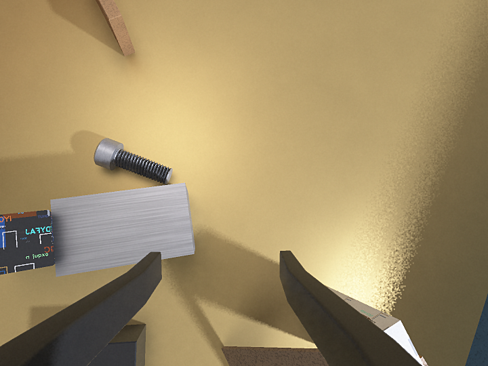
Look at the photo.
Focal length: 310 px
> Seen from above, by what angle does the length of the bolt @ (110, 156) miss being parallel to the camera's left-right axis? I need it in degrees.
20°.
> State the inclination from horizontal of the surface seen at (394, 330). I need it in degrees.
0°.
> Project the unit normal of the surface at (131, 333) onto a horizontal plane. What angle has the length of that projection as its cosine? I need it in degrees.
0°.
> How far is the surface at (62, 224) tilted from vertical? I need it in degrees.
90°.
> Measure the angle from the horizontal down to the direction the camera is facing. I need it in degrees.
78°.
